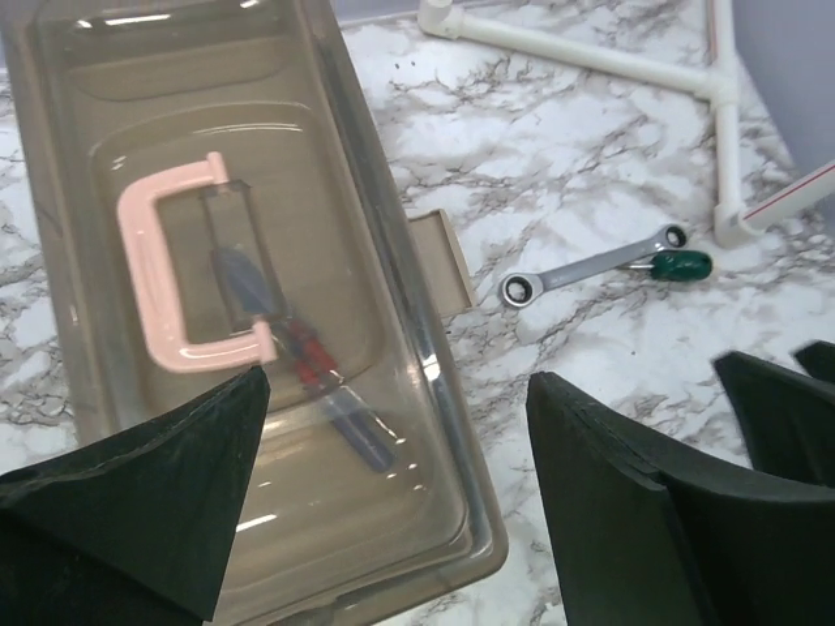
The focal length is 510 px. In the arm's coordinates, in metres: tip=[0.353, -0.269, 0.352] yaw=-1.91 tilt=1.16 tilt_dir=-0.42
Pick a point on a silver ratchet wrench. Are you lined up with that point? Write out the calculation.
Silver ratchet wrench: at (519, 290)
Where the gripper would land if lowered vertically: (363, 419)
Offset right in the image: about 0.173 m
Offset up in the image: about 0.150 m
Image right, in the arm's axes = (cos(yaw), sin(yaw)) = (cos(-1.91), sin(-1.91)) = (-0.333, -0.943)
Image up, in the arm's axes = (-sin(yaw), cos(yaw)) = (0.943, -0.333)
Move = offset right * image right + offset up * image up = 0.173 * (-0.333, -0.943) + 0.150 * (0.943, -0.333) = (0.084, -0.213) m
Target = tip + move = (0.353, -0.269) + (0.084, -0.213) = (0.437, -0.482) m
Length of the move = sqrt(0.084^2 + (-0.213)^2) = 0.229 m
Lined up (within 0.02 m)? 0.229 >= 0.02, so no
